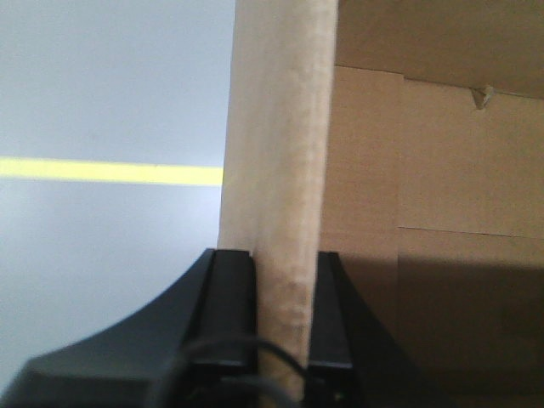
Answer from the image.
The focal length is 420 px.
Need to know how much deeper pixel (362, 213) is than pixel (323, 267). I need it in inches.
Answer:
about 9.2 in
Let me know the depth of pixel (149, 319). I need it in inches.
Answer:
about 3.0 in
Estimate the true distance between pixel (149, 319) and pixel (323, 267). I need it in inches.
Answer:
about 1.6 in
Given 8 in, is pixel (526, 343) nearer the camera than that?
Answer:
no
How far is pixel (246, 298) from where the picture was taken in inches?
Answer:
about 3.4 in
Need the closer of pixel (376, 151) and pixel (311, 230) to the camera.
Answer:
pixel (311, 230)
